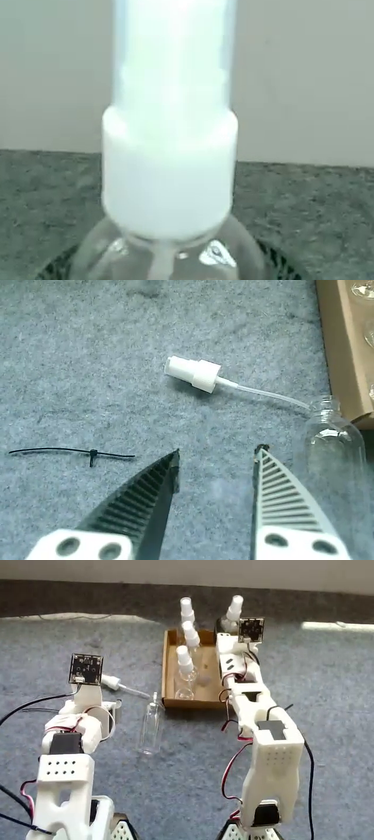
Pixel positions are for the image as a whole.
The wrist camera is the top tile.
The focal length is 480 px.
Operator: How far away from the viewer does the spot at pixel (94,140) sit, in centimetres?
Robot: Around 30.4 centimetres.
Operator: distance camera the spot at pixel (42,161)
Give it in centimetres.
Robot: The camera is 30.1 centimetres from the spot at pixel (42,161).
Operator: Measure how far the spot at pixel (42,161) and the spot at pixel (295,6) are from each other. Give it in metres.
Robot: Looks like 0.176 metres.
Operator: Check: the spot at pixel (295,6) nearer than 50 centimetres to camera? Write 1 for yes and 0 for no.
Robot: 1
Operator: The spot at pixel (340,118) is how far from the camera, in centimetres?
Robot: I'd say 27.6 centimetres.
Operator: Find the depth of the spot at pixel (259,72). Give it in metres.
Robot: Somewhere near 0.267 metres.
